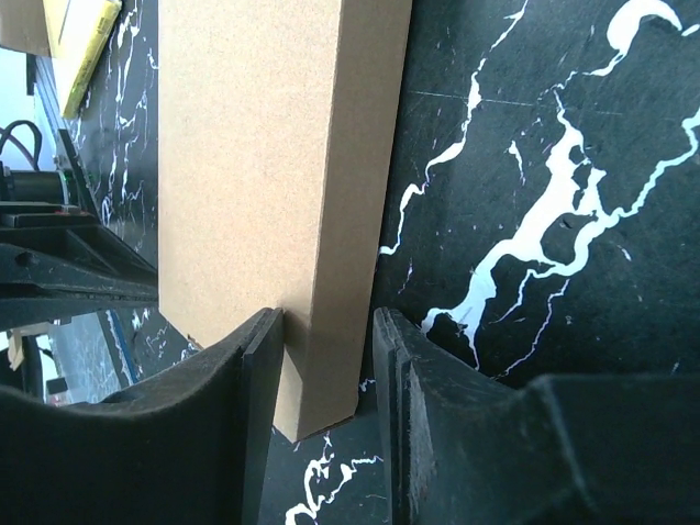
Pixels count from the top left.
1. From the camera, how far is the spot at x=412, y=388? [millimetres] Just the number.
83
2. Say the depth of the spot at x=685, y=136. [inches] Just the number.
3.4
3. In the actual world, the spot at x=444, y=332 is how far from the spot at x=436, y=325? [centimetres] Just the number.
0.3
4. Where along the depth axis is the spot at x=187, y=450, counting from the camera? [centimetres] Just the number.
6.1
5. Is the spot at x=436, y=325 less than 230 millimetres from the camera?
yep
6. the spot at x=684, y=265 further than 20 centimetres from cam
nope
